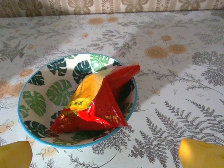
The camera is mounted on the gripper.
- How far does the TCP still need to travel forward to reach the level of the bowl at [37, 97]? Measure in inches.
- Estimated 3.2 inches.
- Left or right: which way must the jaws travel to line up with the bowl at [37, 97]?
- It's left for the bowl at [37, 97].
